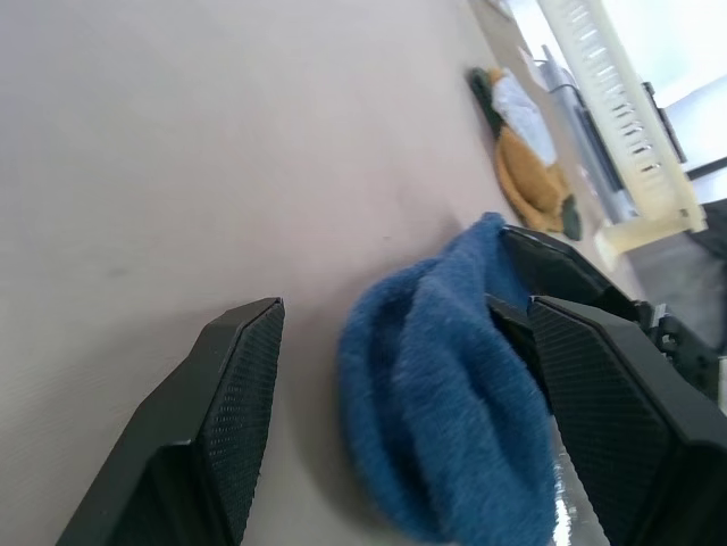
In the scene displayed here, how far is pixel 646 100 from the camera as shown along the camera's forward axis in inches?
16.58

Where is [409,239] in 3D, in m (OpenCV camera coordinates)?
(0.018, -0.015, 0.180)

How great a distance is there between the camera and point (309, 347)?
11.3 centimetres

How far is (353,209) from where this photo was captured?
0.157 metres

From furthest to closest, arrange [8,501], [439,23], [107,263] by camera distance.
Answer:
[439,23] > [107,263] > [8,501]

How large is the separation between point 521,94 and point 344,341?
0.976 feet

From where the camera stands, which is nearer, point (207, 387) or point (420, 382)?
point (207, 387)

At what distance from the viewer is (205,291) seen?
99 mm

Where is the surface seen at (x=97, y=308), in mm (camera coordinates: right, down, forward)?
(-50, 6, 81)

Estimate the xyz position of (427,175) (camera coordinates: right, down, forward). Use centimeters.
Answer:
(3.0, -4.9, 21.6)

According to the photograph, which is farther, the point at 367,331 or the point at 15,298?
the point at 367,331

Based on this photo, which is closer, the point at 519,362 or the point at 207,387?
the point at 207,387

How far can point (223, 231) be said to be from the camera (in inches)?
4.32

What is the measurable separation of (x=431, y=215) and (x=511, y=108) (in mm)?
162

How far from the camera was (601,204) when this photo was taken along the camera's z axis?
60.6 cm

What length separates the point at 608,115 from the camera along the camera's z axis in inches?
17.80

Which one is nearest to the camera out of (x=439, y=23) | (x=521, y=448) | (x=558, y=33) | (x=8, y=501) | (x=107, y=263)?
(x=8, y=501)

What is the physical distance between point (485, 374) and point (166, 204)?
0.087 metres

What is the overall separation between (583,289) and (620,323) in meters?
0.137

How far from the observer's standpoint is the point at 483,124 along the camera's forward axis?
322 millimetres

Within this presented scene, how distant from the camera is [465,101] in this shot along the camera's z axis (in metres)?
0.310

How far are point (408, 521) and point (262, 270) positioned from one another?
0.069 m

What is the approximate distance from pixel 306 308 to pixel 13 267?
0.064 meters
